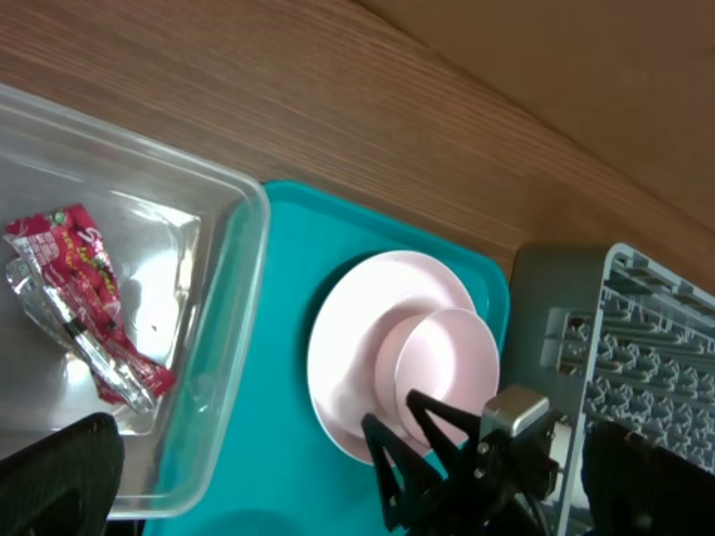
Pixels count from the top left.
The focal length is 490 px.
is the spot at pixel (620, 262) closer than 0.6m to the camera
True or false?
true
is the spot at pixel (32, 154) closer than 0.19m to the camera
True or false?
false
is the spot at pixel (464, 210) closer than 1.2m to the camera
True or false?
true
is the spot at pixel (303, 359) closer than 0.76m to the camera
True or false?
true
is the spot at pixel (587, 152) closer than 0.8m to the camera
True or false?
true
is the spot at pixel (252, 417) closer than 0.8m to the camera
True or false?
true
